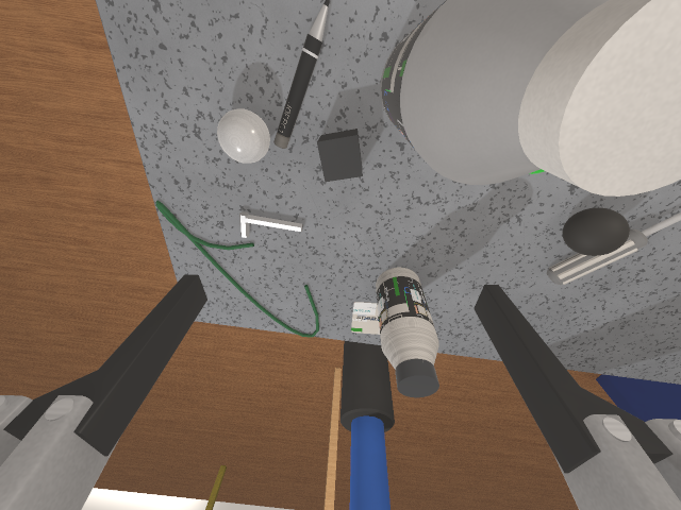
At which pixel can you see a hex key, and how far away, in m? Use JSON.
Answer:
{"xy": [266, 222], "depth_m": 0.240}

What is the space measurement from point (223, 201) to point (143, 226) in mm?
1043

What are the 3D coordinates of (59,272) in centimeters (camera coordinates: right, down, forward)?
(-129.6, 8.1, 119.2)

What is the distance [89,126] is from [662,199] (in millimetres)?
1287

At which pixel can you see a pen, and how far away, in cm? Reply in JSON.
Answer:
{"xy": [301, 79], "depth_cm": 17.4}

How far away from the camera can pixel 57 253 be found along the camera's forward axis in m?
1.128

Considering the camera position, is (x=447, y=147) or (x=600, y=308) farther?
(x=600, y=308)

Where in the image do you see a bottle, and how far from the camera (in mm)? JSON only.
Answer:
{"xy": [570, 102], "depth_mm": 40}

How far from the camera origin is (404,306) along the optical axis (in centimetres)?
22.4

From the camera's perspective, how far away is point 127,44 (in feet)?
0.581

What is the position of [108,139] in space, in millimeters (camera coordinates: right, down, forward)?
(-762, -378, 848)

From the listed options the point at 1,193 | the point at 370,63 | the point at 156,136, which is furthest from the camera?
the point at 1,193

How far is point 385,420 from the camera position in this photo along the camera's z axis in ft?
1.367

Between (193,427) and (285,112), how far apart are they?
2.641 metres

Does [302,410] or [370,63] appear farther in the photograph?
[302,410]

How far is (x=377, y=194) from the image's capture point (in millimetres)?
228

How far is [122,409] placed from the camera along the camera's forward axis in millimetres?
65

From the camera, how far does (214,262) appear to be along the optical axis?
0.275 metres

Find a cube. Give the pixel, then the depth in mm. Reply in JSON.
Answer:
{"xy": [341, 155], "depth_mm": 183}

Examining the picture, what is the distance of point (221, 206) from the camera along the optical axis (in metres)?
0.242

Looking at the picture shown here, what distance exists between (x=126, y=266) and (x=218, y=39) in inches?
52.04

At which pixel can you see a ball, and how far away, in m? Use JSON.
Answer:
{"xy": [244, 136], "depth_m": 0.174}
